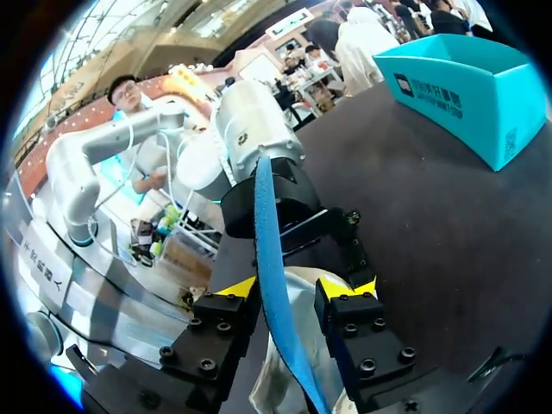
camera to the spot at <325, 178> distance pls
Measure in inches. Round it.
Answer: Roughly 15 inches from the viewpoint.
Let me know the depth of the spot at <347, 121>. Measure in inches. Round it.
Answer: Depth: 19 inches.
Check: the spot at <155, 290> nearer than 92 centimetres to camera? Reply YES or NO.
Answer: NO
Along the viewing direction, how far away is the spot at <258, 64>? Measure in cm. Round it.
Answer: About 448 centimetres.
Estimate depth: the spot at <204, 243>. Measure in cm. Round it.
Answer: I'd say 187 centimetres.
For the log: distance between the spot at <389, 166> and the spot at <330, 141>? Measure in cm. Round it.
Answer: Straight line: 23 centimetres.
